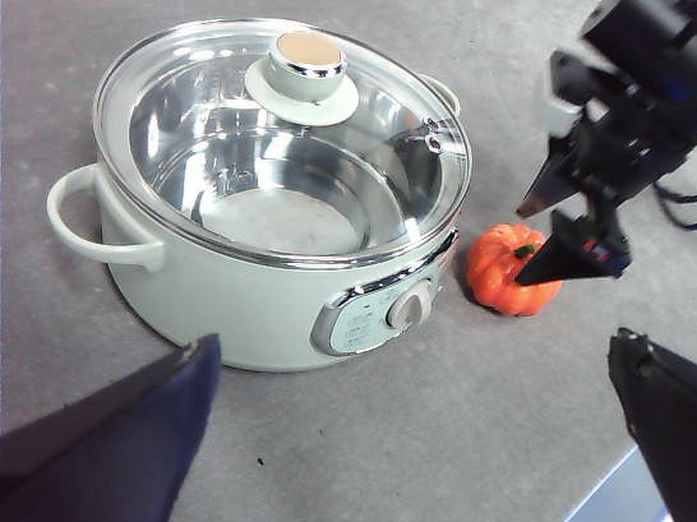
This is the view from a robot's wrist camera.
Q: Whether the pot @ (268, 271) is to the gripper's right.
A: no
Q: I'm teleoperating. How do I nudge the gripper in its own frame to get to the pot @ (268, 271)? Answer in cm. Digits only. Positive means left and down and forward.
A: [8.2, 6.0, 17.7]
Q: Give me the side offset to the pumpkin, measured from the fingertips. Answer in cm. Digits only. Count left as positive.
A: -7.5
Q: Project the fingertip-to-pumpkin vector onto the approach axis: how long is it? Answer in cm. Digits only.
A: 32.1
